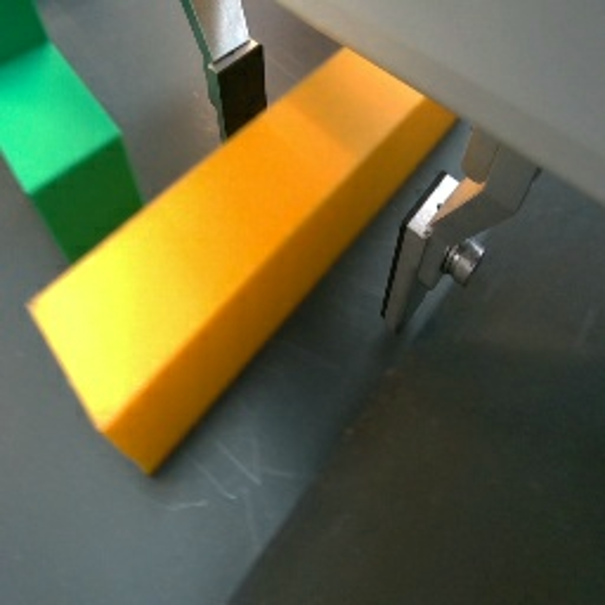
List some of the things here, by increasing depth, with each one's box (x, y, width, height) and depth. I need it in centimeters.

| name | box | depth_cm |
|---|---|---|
| yellow rectangular block | [31, 50, 423, 423] | 9.7 |
| green block | [0, 43, 142, 217] | 11.2 |

